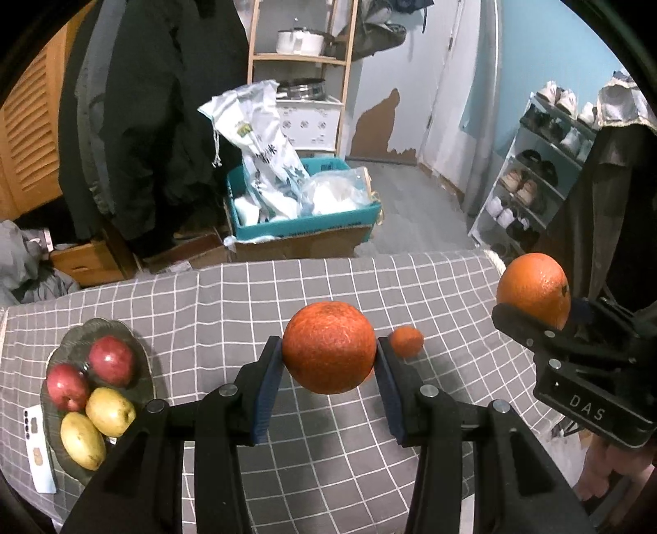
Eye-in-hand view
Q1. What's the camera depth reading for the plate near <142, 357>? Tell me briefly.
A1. About 24.0 centimeters.

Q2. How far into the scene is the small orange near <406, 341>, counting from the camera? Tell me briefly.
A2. Its depth is about 31.7 centimeters.

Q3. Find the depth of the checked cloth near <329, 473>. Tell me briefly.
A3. 21.7 centimeters from the camera.

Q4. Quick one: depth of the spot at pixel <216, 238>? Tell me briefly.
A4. Close to 72.7 centimeters.

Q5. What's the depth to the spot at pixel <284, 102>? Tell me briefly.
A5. 57.0 centimeters or so.

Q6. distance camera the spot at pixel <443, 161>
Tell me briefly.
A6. The depth is 157.9 centimeters.

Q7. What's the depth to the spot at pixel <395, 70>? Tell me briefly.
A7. I'd estimate 116.4 centimeters.

